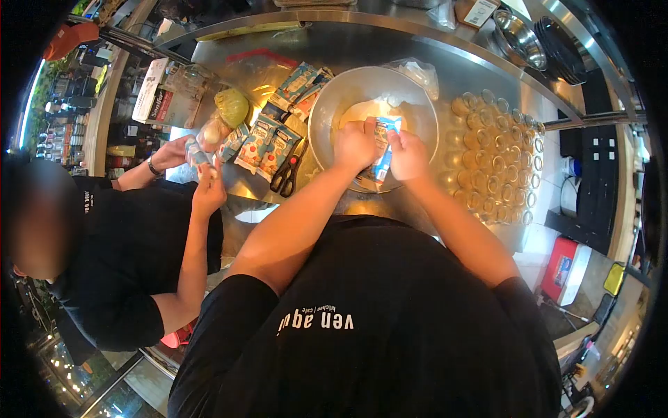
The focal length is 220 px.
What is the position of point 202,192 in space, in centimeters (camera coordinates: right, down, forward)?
(-29.9, -4.4, 42.8)

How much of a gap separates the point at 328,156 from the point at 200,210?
345mm

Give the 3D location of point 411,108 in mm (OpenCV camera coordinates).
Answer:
(219, -286, 513)

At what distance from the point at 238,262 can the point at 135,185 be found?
1.727 ft

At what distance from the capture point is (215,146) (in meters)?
0.610

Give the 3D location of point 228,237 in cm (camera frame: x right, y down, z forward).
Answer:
(-36.5, 8.9, 69.1)

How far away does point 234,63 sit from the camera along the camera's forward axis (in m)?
0.600

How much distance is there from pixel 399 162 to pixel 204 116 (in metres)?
0.739

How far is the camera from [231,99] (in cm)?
56.2

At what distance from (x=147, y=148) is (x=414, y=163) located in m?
2.012

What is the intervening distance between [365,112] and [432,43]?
0.383m

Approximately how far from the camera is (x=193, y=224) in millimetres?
428

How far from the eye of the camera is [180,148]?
1.502 feet

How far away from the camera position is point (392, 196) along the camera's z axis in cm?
62.2

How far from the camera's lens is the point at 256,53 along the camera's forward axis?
23.07 inches

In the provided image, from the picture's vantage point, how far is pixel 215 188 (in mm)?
439

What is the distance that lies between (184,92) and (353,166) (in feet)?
2.166

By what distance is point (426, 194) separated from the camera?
36.2 centimetres
